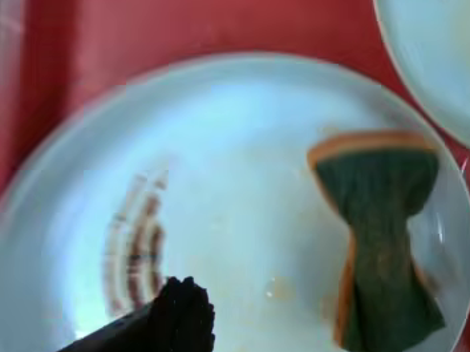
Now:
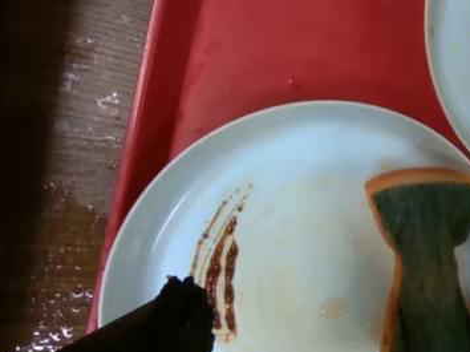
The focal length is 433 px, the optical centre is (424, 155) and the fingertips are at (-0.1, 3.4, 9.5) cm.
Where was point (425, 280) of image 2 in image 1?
[377, 256]
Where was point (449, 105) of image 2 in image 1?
[402, 60]
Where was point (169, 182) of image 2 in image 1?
[68, 155]
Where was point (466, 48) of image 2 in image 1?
out of view
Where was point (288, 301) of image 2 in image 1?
[228, 285]
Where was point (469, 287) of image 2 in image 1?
[424, 258]
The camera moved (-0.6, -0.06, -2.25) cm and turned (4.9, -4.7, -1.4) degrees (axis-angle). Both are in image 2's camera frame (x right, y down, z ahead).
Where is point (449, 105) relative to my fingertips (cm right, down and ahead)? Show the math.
Match in image 1: (402, 60)
Lens distortion: small, but there's too little parallax to triangulate reliably
Depth ≈ 20.8 cm
Right of the camera = (x - centre x) * depth / focal length = (449 - 424) * 20.8 / 433 = 1.2 cm
Down from the camera = (y - centre y) * depth / focal length = (105 - 155) * 20.8 / 433 = -2.4 cm
Offset = (right, down, depth) - fingertips = (1.2, -2.4, 20.8) - (-0.1, 3.4, 9.5) = (1.3, -5.8, 11.3) cm
Between the fingers? no
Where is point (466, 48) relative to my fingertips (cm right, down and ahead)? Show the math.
Match in image 1: out of view, so can't triangulate
Depth ≈ 21.2 cm
Right of the camera = (x - centre x) * depth / focal length = (466 - 424) * 21.2 / 433 = 2.1 cm
Down from the camera = (y - centre y) * depth / focal length = (48 - 155) * 21.2 / 433 = -5.2 cm
Offset = (right, down, depth) - fingertips = (2.1, -5.2, 21.2) - (-0.1, 3.4, 9.5) = (2.2, -8.6, 11.7) cm
Between the fingers? no
